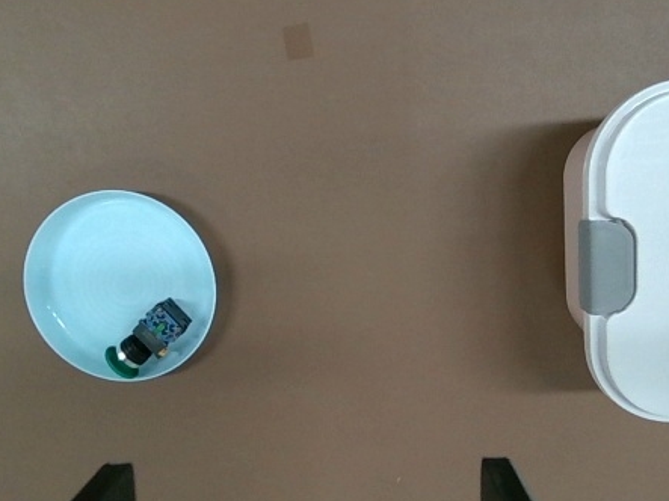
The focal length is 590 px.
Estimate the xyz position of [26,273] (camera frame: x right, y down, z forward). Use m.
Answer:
(-0.295, 0.022, 0.566)

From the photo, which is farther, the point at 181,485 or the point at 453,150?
the point at 181,485

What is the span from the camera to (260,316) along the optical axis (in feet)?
1.879

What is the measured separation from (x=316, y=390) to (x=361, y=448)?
7.7 cm

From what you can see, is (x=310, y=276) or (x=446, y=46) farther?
(x=310, y=276)

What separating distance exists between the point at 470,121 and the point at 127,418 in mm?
449

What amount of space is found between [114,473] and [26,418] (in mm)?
548

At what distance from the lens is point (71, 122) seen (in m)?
0.555

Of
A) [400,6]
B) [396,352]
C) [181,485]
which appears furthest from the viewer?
[181,485]

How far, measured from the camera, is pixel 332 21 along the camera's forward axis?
52.3 centimetres

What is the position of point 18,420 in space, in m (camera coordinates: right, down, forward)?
(-0.327, 0.176, 0.610)

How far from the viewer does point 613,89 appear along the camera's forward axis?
51.5cm

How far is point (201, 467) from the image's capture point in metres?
0.604

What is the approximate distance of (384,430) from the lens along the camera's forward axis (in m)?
0.583

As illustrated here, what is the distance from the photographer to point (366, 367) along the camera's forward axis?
0.574 meters

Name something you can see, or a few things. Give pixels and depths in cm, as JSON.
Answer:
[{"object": "blue plate", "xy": [121, 281], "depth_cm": 57.4}]

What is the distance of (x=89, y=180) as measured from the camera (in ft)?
1.846

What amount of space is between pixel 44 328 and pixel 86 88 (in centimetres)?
23.5
